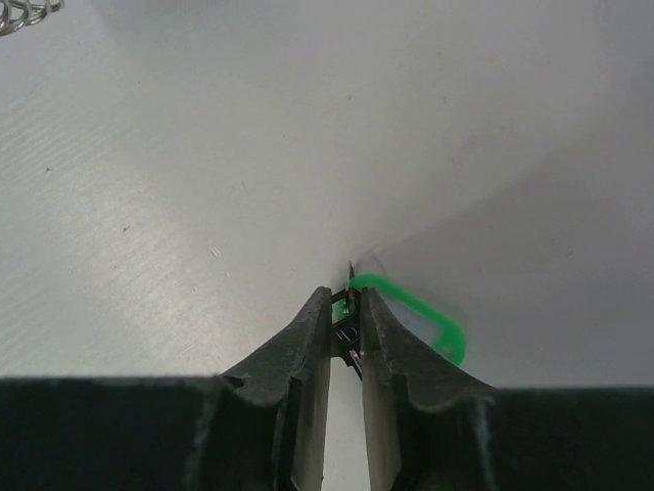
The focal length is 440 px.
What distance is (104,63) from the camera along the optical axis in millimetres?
164

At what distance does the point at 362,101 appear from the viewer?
15.3 cm

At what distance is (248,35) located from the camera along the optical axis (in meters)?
0.157

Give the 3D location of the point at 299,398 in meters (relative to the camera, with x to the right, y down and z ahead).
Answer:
(-0.004, 0.023, 0.067)

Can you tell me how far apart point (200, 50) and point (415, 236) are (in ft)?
0.333

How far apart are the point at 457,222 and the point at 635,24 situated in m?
0.089

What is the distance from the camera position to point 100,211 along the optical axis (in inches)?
6.55

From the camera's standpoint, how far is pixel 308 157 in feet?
0.512

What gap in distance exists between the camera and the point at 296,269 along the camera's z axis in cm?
15.8

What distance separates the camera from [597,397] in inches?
1.25

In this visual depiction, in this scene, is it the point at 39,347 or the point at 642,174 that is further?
the point at 39,347

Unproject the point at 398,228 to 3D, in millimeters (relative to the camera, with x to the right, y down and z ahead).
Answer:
(25, -6, 153)

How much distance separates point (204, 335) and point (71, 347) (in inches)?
2.07

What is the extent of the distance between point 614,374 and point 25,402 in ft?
0.551

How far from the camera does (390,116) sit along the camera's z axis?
0.152 metres

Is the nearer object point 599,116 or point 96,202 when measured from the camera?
point 599,116

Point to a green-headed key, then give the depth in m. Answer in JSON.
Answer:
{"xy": [424, 317], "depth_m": 0.152}

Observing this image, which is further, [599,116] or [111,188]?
[111,188]
